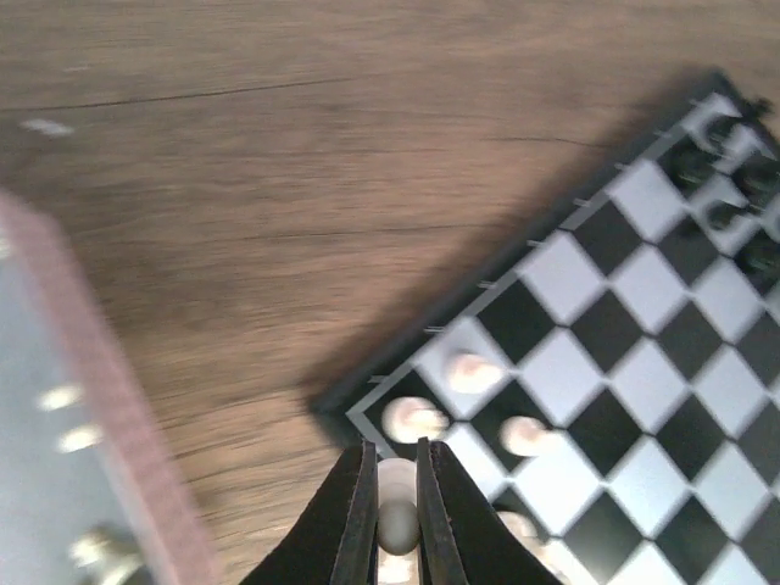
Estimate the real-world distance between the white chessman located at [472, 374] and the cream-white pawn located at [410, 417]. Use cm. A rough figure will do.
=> 4 cm
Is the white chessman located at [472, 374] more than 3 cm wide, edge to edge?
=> no
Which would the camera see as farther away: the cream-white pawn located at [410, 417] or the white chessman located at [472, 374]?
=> the white chessman
